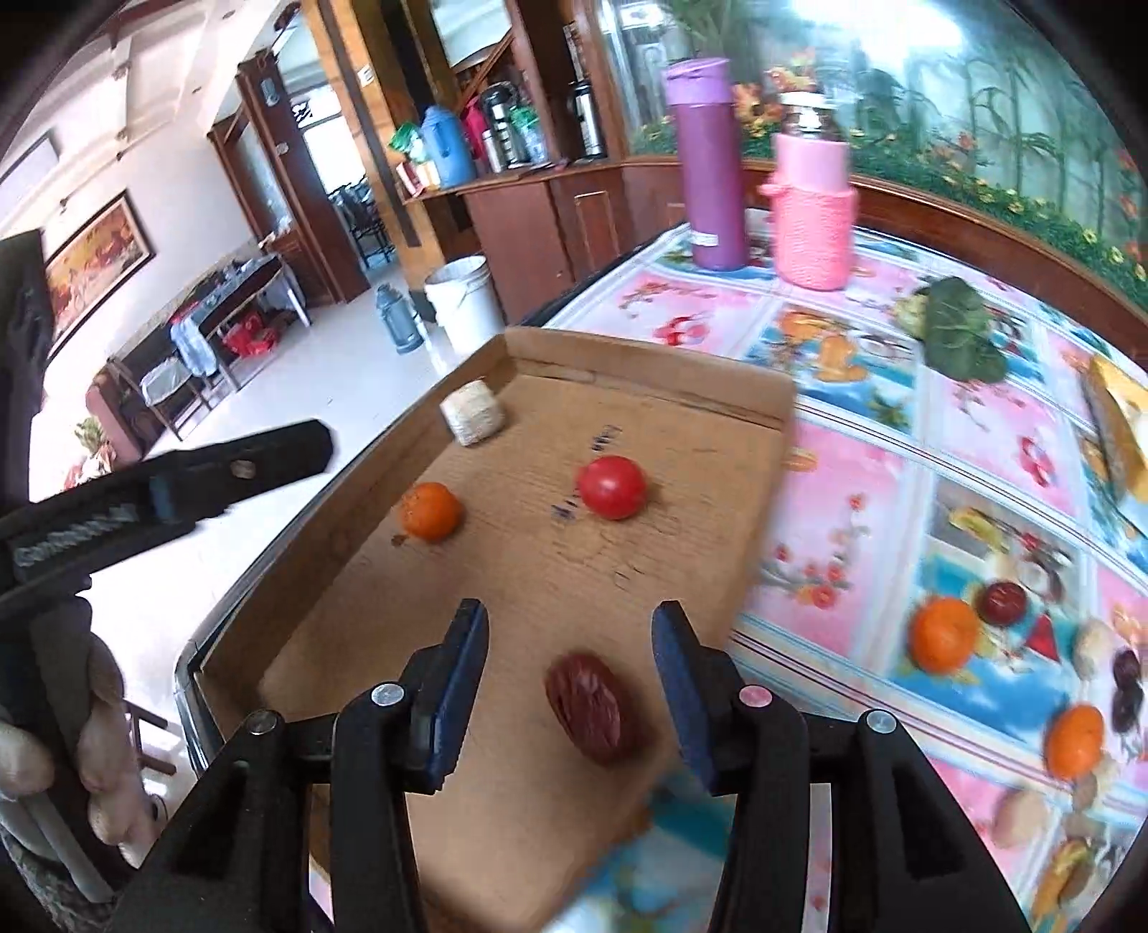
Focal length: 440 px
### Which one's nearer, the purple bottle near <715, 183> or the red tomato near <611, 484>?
The red tomato

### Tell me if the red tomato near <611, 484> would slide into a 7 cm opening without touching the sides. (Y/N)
Y

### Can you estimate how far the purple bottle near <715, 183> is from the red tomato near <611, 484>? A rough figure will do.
33 cm

